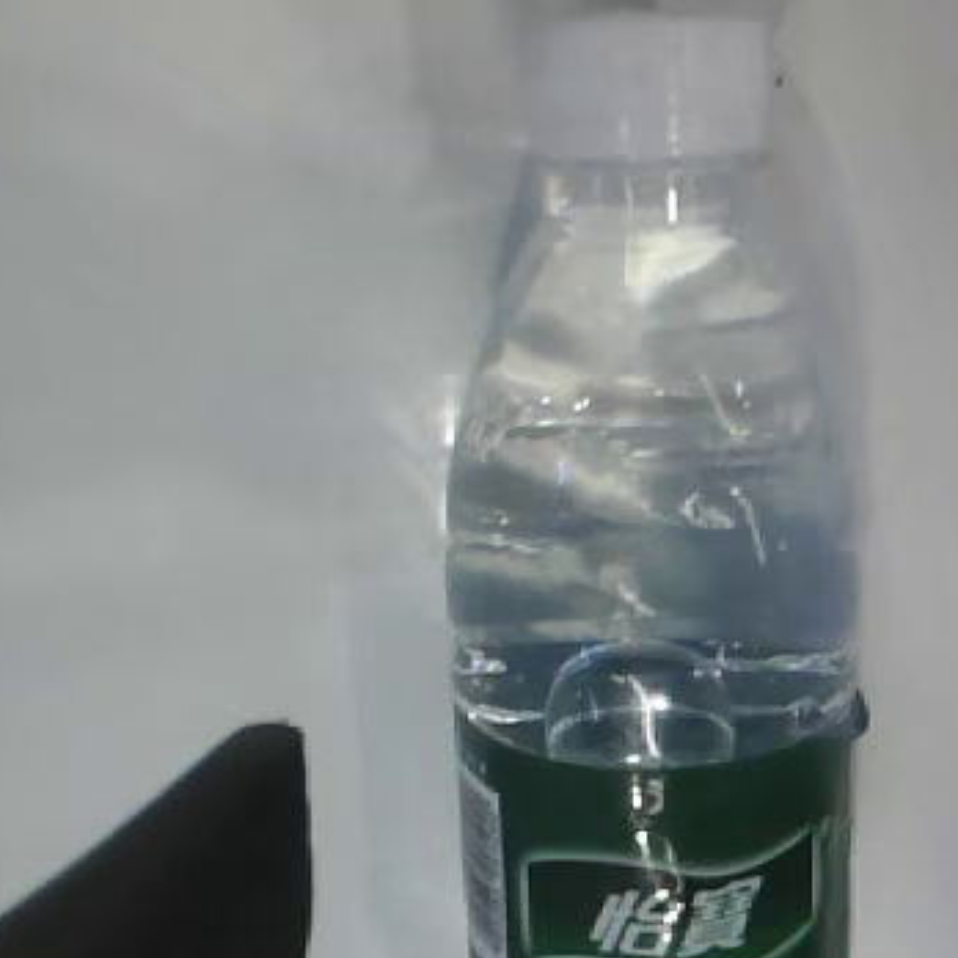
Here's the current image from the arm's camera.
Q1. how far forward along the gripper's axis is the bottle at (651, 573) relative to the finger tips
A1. 6.0 centimeters more.

